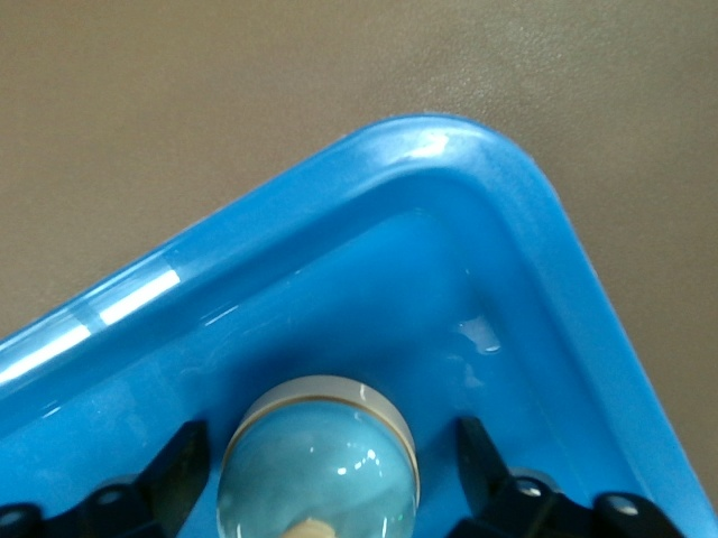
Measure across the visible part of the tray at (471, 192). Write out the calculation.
Actual span ≈ 15.2 cm
Opposite edges: (27, 326), (620, 326)
Span in pixels = 620 − 27 = 593 px
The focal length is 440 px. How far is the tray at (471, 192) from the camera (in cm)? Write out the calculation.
Depth = focal length × actual span / span in pixels = 440 × 15.2 / 593 = 11.3 cm
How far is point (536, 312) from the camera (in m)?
0.118
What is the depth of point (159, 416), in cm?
14.6
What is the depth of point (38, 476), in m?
0.150
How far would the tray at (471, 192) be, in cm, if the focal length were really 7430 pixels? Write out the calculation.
Depth = focal length × actual span / span in pixels = 7430 × 15.2 / 593 = 190.4 cm
